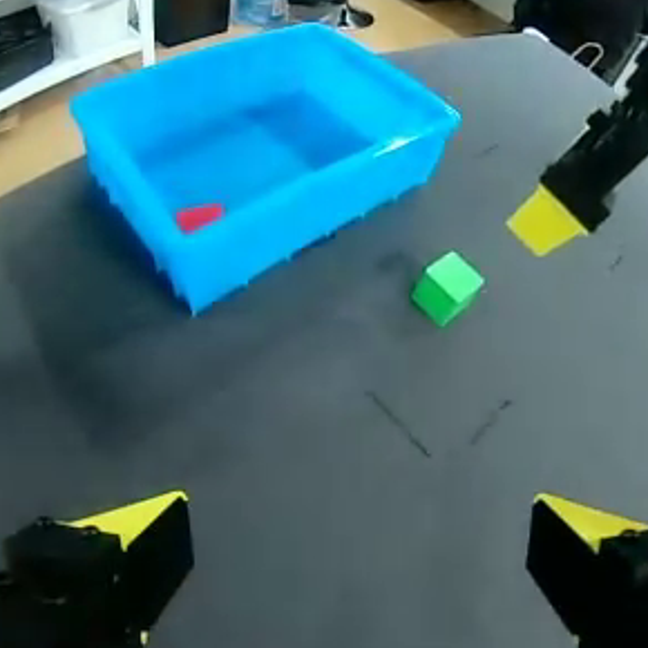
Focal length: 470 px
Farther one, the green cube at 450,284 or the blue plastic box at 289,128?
The blue plastic box is more distant.

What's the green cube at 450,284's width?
Looks like 4cm.

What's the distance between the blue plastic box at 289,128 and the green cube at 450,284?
Estimated: 20cm.

